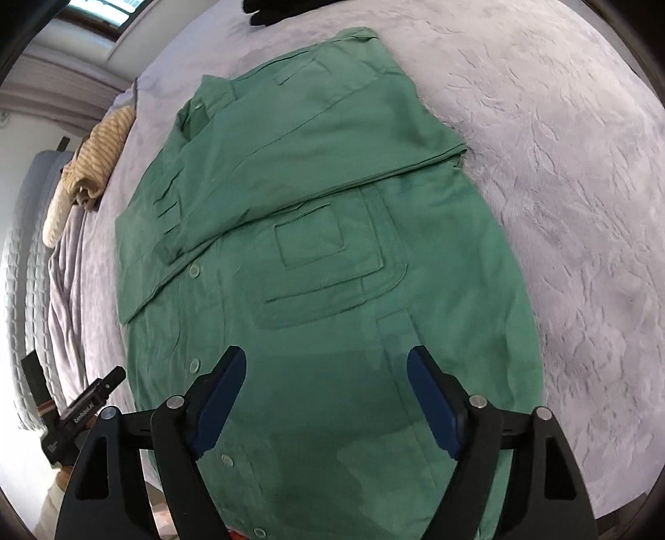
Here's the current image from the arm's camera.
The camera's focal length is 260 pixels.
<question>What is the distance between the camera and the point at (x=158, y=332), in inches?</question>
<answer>11.4 in.</answer>
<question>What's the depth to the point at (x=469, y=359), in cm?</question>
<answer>12.6 cm.</answer>
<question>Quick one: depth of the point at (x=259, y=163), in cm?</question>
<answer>22.4 cm.</answer>
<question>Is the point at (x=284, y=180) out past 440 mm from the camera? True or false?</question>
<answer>False.</answer>
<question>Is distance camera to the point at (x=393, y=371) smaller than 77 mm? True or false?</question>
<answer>False.</answer>
